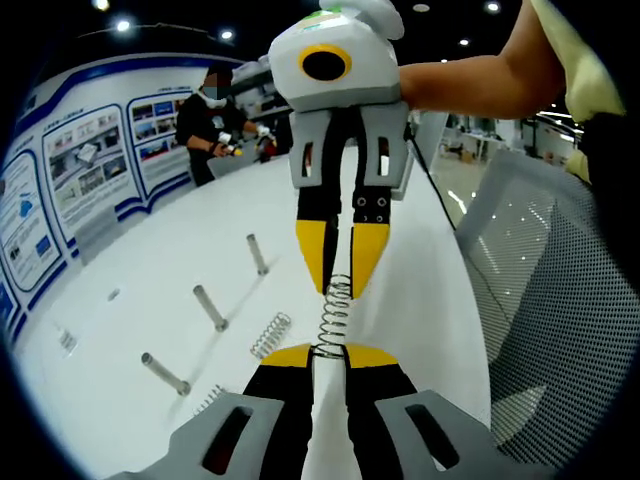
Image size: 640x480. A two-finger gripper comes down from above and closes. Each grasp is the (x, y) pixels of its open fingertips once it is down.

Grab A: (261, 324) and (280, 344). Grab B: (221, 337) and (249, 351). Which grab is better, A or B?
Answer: A

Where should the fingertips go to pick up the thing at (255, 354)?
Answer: [[252, 324], [288, 347]]

